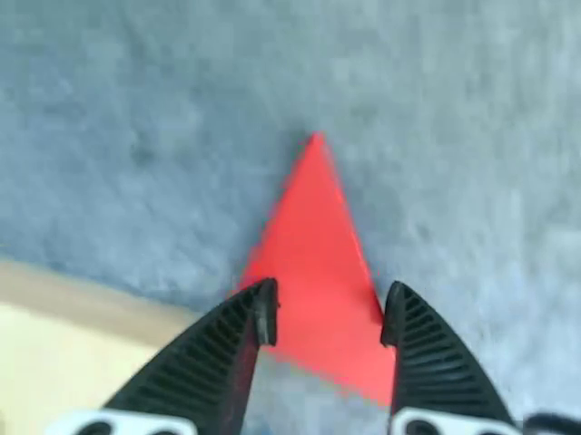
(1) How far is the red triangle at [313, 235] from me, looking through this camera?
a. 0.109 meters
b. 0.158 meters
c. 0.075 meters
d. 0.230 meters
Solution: a. 0.109 meters
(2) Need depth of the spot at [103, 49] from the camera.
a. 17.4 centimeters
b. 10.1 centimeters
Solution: b. 10.1 centimeters
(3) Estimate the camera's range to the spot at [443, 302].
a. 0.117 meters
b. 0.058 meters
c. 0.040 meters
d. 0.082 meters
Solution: a. 0.117 meters
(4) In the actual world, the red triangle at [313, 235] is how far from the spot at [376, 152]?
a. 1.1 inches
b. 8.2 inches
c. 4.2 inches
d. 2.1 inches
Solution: a. 1.1 inches
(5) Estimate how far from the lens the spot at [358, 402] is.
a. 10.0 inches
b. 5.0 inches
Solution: b. 5.0 inches
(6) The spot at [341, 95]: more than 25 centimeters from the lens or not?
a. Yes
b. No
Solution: b. No
